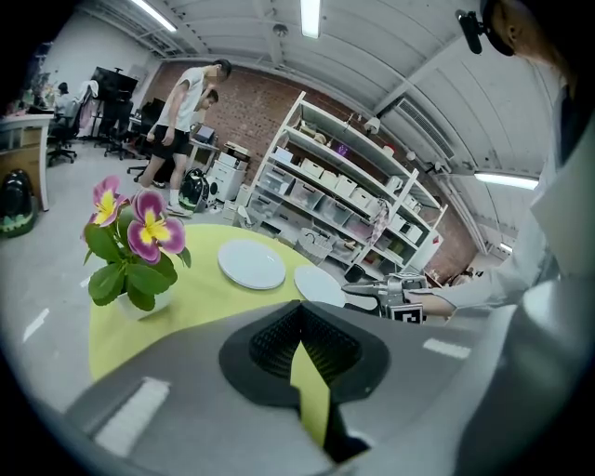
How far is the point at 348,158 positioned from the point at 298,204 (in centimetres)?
128.4

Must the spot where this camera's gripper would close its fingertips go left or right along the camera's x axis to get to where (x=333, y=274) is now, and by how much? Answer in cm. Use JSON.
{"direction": "right", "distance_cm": 47.0}

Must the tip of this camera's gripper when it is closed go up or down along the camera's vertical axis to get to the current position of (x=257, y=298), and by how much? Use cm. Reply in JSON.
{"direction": "down", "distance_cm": 5.9}

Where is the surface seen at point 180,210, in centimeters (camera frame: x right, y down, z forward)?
(-134.4, -27.5, 130.5)

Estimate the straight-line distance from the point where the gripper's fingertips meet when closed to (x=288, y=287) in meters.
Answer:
0.19

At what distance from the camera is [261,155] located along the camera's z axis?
221.3 cm

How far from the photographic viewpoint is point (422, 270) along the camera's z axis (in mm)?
2104

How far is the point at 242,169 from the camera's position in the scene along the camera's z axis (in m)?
2.03

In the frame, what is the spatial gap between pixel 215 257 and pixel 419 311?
0.38 metres

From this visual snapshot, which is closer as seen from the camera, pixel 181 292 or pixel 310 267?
pixel 181 292

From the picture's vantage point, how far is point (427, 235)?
2.02 m

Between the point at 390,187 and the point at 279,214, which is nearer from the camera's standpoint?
the point at 390,187

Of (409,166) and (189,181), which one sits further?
(409,166)

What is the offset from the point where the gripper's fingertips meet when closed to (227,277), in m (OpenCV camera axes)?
(-0.138, 0.024, 0.122)

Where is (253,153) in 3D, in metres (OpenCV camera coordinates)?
(-0.807, -1.415, 2.194)

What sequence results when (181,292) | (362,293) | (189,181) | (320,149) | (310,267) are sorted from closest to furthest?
(181,292), (362,293), (310,267), (189,181), (320,149)

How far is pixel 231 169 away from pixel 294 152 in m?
1.06

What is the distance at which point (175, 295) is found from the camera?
150 millimetres

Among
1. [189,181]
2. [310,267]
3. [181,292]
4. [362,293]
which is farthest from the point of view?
[189,181]

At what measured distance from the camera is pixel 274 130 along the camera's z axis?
6.799 feet

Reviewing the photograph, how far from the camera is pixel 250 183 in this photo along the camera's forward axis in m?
2.35

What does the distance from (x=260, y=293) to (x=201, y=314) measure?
4.25 inches

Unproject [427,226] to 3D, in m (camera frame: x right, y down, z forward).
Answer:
(2.161, -0.142, 1.903)

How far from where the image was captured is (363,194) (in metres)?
1.82

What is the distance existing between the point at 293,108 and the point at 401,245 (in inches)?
112.15

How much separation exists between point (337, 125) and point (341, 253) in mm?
1820

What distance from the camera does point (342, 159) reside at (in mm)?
1658
